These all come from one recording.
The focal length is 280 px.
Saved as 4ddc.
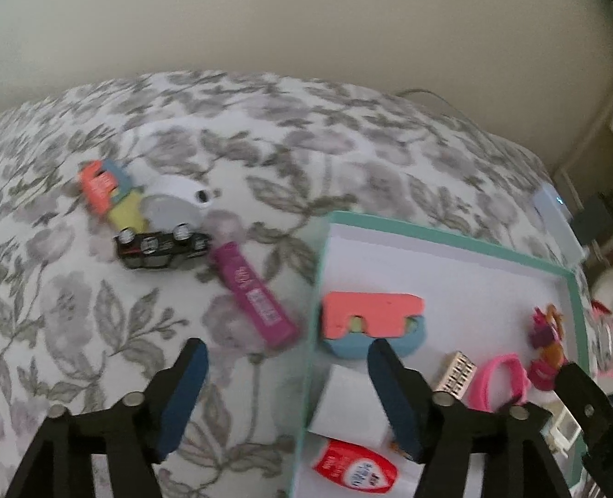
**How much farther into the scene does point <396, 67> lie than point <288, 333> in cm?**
17.7 cm

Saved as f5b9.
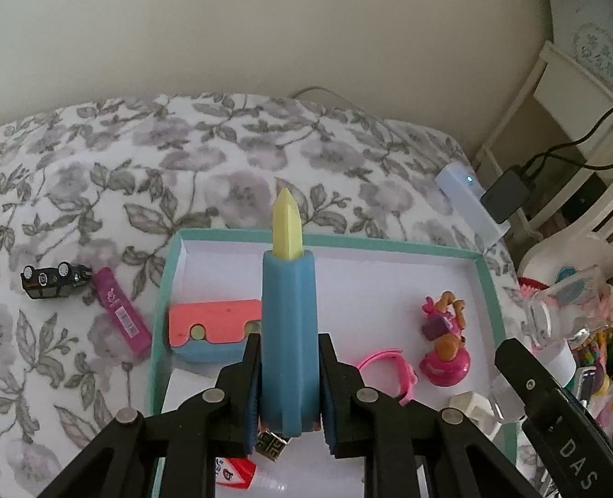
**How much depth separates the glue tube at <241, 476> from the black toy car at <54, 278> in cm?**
2.8 cm

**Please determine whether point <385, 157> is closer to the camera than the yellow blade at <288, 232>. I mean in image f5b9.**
Nope

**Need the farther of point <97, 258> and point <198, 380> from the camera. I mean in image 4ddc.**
Point <97, 258>

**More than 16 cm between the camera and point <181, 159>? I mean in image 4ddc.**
Yep

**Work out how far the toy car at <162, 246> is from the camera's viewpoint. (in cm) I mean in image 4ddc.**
17.0 cm

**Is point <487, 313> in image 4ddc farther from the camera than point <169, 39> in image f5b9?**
Nope

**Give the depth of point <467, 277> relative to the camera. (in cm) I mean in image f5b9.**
26.8 cm

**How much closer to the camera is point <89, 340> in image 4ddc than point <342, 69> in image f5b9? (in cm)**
21.6 cm

